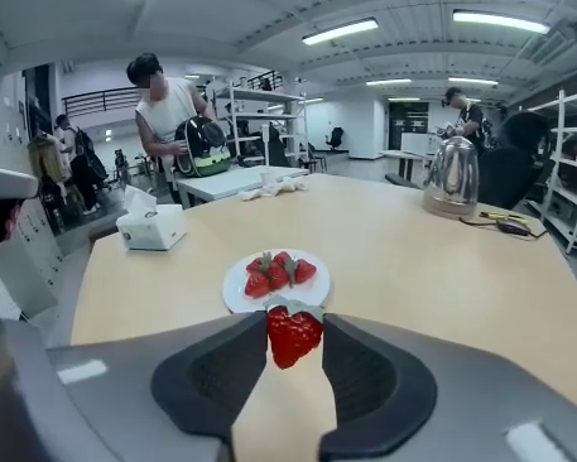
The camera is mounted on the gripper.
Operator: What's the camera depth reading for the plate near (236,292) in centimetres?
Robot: 25
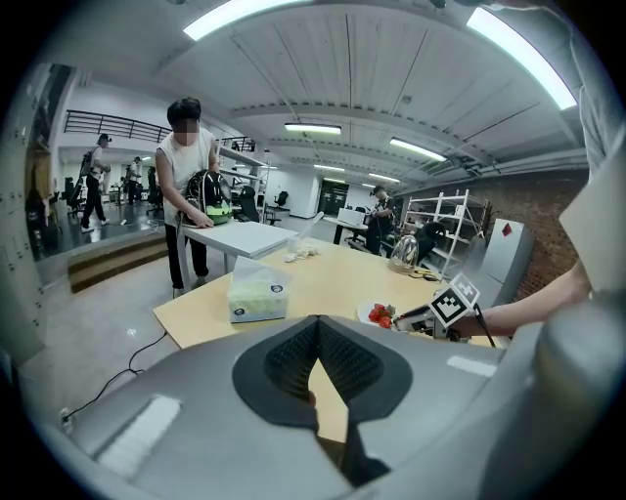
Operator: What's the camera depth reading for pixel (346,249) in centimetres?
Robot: 100
